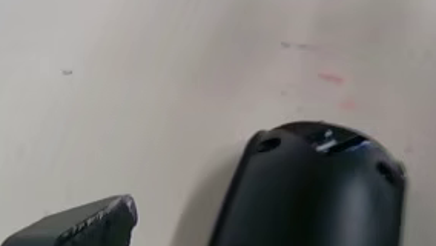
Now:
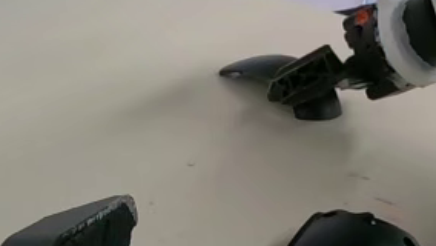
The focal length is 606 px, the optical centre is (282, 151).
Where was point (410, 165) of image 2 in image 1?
[352, 14]
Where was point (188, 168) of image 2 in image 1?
[65, 77]
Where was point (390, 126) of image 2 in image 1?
out of view
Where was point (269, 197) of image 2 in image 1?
[183, 103]
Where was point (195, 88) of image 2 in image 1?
out of view
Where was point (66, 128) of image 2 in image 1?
out of view
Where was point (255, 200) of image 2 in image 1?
[165, 113]
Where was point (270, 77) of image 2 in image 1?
out of view
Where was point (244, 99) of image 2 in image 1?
out of view
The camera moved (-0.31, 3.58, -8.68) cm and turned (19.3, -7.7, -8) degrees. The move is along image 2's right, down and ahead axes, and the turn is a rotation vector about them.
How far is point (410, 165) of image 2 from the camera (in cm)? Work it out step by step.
Same point in image 1: (352, 14)
Lens distortion: small
With the camera's turn undone = (352, 14) rotated by (-19.3, 7.7, 8) degrees = (439, 237)
Disparity in y = 237 - 165 = 72 px
Pixels from centre = 237 - 151 = 86 px
Depth = (focal length · move down - pixels from centre · move ahead) / disparity = (606 · 3.58 - 86 · (-8.68)) / 72 = (2169.48 - (-746.48)) / 72 = 2915.96 / 72 = 40.5 cm
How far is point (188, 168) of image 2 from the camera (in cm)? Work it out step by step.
Same point in image 1: (65, 77)
Lens distortion: small
With the camera's turn undone = (65, 77) rotated by (-19.3, 7.7, 8) degrees = (150, 259)
Disparity in y = 259 - 168 = 91 px
Pixels from centre = 259 - 151 = 108 px
Depth = (focal length · move down - pixels from centre · move ahead) / disparity = (606 · 3.58 - 108 · (-8.68)) / 91 = (2169.48 - (-937.44)) / 91 = 3106.92 / 91 = 34.1 cm
